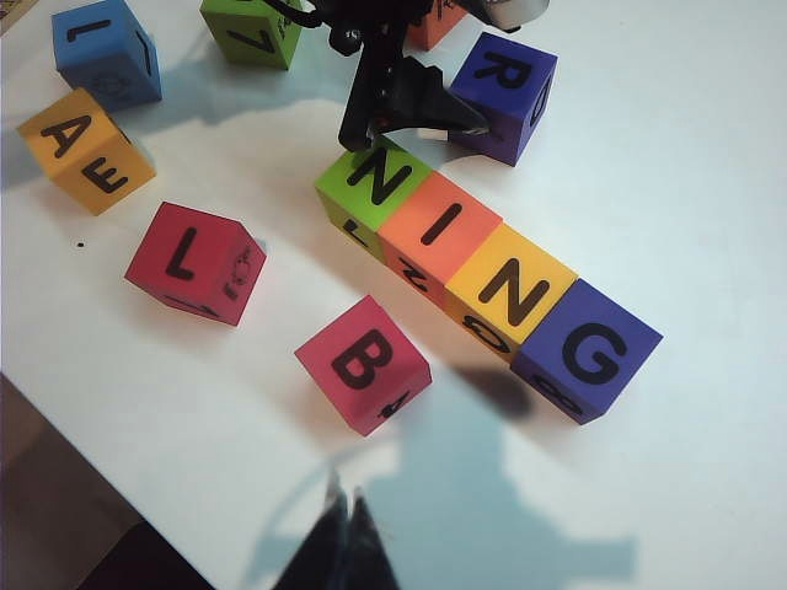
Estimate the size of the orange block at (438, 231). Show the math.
Physical size: about 6.3 cm
Edges: (404, 278), (467, 193)
Apparent size = sqrt((467 - 404)^2 + (278 - 193)^2) = 106 px
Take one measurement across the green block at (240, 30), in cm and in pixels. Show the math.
Physical size: about 6.4 cm
Edges: (208, 27), (298, 37)
Apparent size = sqrt((298 - 208)^2 + (37 - 27)^2) = 91 px
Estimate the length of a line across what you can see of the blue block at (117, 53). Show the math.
Physical size: about 7.2 cm
Edges: (57, 67), (152, 45)
Apparent size = sqrt((152 - 57)^2 + (67 - 45)^2) = 98 px
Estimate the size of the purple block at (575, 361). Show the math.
Physical size: about 6.3 cm
Edges: (548, 398), (618, 306)
Apparent size = sqrt((618 - 548)^2 + (398 - 306)^2) = 116 px
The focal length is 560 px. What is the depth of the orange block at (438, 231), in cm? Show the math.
Distance from the camera = focal length * physical size / apparent size = 560 * 6.3 / 106 = 33.3 cm
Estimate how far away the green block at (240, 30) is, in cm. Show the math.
Distance from the camera = focal length * physical size / apparent size = 560 * 6.4 / 91 = 39.4 cm
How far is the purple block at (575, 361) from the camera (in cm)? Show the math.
Distance from the camera = focal length * physical size / apparent size = 560 * 6.3 / 116 = 30.4 cm
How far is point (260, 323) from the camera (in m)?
0.35
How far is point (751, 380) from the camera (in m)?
0.32
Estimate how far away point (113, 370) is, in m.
0.35
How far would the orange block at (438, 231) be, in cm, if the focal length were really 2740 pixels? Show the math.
Distance from the camera = focal length * physical size / apparent size = 2740 * 6.3 / 106 = 162.8 cm
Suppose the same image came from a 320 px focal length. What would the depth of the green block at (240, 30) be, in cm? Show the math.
Distance from the camera = focal length * physical size / apparent size = 320 * 6.4 / 91 = 22.5 cm
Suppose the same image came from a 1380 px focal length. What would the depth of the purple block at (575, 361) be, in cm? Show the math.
Distance from the camera = focal length * physical size / apparent size = 1380 * 6.3 / 116 = 74.9 cm
